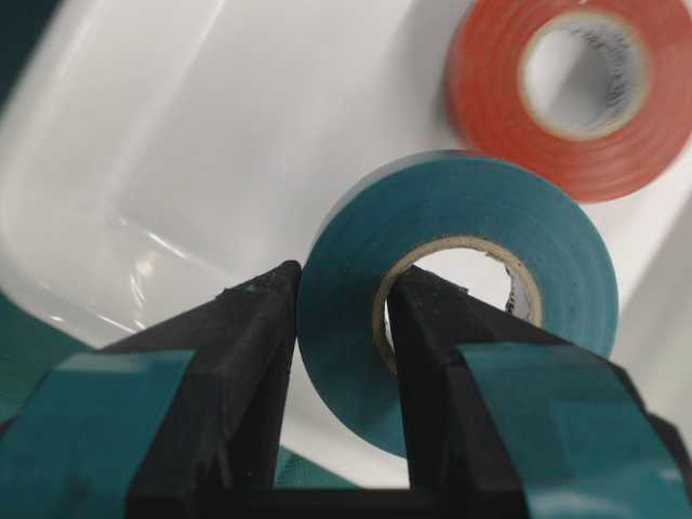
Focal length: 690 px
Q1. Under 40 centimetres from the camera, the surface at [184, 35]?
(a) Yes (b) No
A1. (a) Yes

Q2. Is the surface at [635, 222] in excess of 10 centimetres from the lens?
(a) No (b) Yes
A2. (b) Yes

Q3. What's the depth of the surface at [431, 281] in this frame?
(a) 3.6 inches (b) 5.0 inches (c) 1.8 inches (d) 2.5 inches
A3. (b) 5.0 inches

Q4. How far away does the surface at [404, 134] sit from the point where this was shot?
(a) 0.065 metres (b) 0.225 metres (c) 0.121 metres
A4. (b) 0.225 metres

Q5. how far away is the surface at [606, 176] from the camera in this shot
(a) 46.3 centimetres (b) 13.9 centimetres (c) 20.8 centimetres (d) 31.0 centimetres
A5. (c) 20.8 centimetres

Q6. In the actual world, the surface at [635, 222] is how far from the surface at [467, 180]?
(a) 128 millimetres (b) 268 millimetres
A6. (a) 128 millimetres

